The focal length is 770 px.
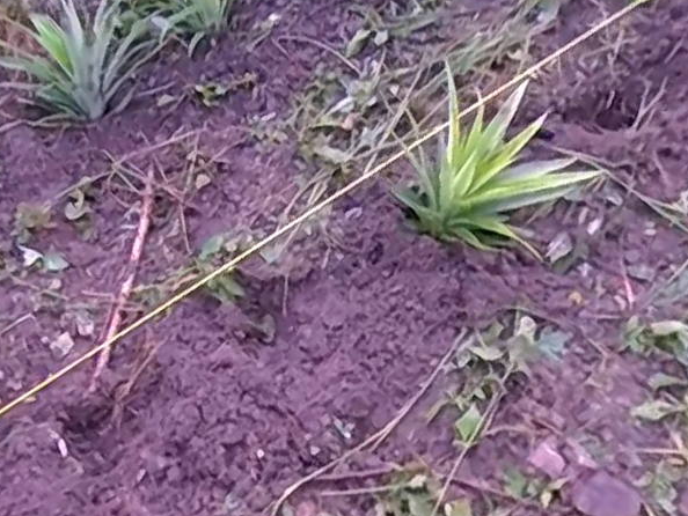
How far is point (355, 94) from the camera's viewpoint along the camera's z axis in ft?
5.771

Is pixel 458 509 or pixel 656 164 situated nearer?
pixel 458 509

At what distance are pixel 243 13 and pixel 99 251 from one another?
2.514 feet

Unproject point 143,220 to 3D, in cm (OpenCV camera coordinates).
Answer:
(-44.6, -8.3, 168.4)

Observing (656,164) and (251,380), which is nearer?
(251,380)

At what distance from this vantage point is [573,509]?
1.249 m

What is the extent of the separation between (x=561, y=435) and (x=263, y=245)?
2.118 feet

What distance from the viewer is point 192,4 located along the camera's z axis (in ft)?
6.154

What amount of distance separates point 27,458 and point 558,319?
38.36 inches

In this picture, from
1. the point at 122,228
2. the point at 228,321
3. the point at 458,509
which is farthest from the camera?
the point at 122,228

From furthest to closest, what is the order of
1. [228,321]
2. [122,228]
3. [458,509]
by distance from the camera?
[122,228], [228,321], [458,509]

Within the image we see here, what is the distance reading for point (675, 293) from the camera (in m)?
1.419

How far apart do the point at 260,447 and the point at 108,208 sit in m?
0.676

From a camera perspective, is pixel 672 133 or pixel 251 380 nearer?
pixel 251 380

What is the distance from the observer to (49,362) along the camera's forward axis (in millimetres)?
1491

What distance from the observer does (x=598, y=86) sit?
1.667 metres

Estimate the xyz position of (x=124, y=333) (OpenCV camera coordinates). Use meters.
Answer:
(-0.422, 0.146, 1.467)

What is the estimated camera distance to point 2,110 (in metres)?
1.872

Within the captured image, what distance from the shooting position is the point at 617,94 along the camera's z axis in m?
1.651

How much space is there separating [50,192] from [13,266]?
0.709 ft

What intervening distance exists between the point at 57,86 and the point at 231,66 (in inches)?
16.52

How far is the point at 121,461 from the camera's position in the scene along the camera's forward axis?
1.401 metres

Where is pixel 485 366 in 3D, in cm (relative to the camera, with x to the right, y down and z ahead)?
(24.0, 18.4, 136.9)
